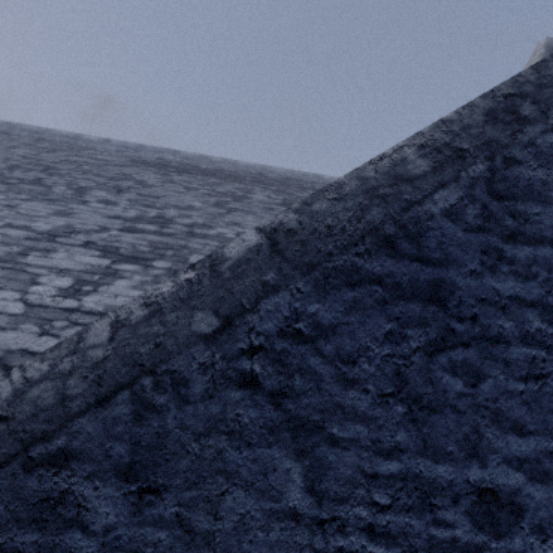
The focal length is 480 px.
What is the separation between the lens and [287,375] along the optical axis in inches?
72.9

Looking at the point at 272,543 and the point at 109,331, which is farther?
the point at 109,331

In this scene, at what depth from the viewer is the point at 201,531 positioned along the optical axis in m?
1.62

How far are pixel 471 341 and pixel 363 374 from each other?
0.50 meters

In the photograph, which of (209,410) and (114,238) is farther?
(114,238)

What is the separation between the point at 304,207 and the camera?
2.20 meters

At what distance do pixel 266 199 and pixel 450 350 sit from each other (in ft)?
19.7

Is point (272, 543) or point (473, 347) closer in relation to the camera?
point (272, 543)

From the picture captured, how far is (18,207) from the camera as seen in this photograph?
18.7 feet

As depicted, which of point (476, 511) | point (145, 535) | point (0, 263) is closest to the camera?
point (145, 535)

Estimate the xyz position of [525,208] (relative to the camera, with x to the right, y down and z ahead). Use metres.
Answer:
(1.13, -0.29, 2.26)

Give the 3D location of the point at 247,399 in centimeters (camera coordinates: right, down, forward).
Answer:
(-11, 48, 180)

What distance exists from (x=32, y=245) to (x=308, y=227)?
3717 millimetres

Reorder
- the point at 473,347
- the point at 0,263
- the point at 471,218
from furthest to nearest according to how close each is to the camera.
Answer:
the point at 0,263, the point at 471,218, the point at 473,347

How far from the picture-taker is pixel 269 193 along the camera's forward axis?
8164mm

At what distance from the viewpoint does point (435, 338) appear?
6.53ft

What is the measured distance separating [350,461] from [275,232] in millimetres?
1006

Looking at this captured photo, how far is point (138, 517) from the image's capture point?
160 centimetres

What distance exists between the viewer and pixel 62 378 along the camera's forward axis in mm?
1758

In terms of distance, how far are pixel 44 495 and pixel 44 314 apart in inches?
94.9

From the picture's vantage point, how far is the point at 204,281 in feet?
6.53

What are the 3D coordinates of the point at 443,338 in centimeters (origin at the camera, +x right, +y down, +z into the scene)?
(70, 27, 200)

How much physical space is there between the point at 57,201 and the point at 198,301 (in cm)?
489
